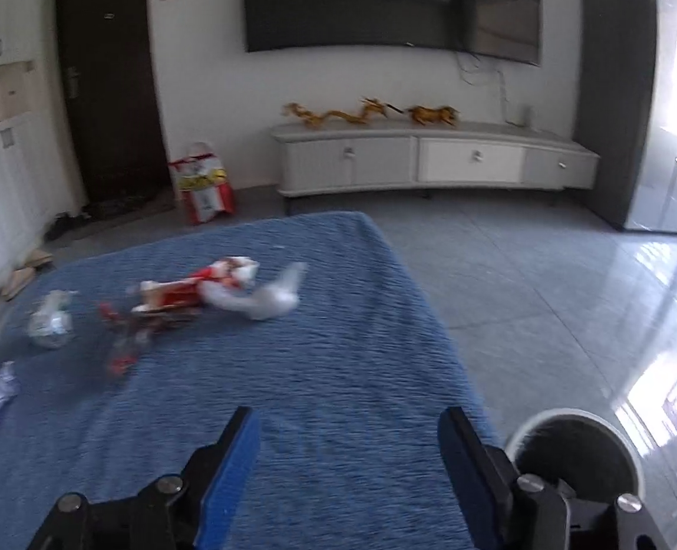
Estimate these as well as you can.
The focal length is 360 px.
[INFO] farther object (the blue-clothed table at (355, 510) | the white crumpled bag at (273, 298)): the white crumpled bag
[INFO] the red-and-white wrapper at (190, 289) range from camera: 357 millimetres
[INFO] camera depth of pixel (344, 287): 401 millimetres
